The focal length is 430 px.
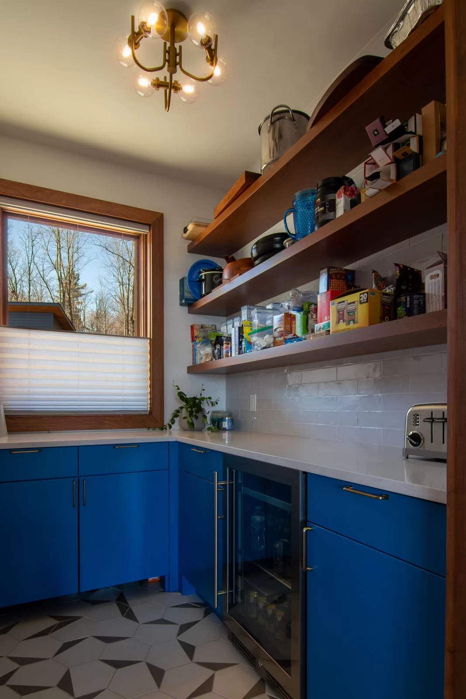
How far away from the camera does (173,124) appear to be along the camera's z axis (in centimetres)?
259

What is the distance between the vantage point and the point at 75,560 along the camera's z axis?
226cm

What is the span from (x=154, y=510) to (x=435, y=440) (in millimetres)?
1714

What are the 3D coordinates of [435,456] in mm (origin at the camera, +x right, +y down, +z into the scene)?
(622, 328, 1312)

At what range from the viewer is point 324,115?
1.72m

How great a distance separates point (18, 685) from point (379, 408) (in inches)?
71.8

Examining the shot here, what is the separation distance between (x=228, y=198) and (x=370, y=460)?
178cm

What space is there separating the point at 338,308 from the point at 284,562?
0.98 metres

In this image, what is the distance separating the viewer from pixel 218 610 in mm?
2039

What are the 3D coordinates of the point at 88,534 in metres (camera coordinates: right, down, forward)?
(-0.78, 1.00, 2.30)

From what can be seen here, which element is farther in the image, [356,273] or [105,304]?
[105,304]

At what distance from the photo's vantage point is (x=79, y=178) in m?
2.96

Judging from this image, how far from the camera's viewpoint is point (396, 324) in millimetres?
1361

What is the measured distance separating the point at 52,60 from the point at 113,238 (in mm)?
1204

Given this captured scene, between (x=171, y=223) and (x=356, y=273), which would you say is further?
(x=171, y=223)

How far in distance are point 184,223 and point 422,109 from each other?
216cm

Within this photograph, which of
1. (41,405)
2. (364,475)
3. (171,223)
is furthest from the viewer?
(171,223)

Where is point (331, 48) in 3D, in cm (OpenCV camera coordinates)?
(46, -142, 202)

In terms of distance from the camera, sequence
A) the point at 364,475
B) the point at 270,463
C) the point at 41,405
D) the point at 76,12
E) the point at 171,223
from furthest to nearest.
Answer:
the point at 171,223 → the point at 41,405 → the point at 76,12 → the point at 270,463 → the point at 364,475

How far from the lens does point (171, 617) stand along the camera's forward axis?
7.24 feet

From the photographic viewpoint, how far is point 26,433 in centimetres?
268

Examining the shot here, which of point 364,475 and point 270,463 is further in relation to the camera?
point 270,463

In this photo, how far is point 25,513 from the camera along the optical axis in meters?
2.18
